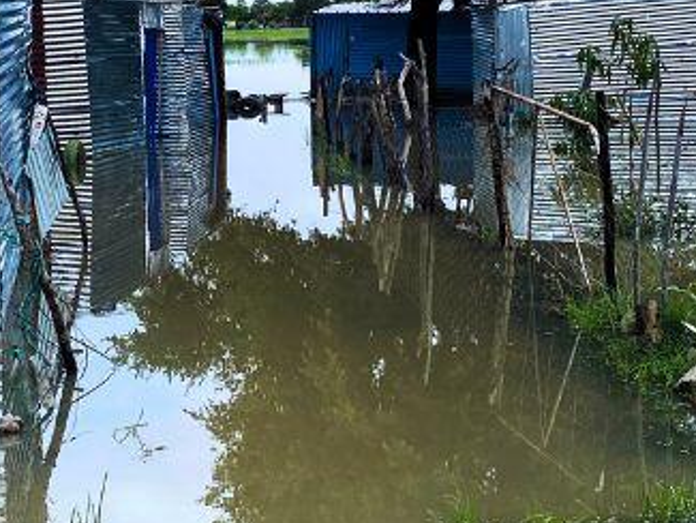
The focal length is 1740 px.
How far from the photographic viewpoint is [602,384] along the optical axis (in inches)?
421

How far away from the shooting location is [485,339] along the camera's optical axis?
12.4 m

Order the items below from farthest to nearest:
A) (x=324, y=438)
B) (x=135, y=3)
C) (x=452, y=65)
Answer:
(x=452, y=65) > (x=135, y=3) > (x=324, y=438)

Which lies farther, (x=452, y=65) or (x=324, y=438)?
(x=452, y=65)

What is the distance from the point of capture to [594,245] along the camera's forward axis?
50.9ft

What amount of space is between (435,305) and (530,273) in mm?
1305

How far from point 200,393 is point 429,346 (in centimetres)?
193

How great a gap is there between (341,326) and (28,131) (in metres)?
3.28

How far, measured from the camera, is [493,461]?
908 centimetres

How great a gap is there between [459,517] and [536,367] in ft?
11.9

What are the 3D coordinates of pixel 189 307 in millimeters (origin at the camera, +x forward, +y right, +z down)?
(14516, -1329, 386)

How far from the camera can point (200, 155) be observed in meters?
28.1

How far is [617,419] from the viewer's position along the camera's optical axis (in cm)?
982

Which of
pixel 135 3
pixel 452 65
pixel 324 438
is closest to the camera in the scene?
pixel 324 438

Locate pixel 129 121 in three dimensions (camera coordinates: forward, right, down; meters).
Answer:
(30.43, -3.83, -2.46)

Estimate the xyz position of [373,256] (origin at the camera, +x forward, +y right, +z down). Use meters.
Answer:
(16.94, 0.24, -0.05)

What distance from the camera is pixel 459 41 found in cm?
3854

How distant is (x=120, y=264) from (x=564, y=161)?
6907 millimetres

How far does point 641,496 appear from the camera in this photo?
328 inches

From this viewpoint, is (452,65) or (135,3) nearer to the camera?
(135,3)

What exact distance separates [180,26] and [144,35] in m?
3.13

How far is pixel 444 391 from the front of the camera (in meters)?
10.9
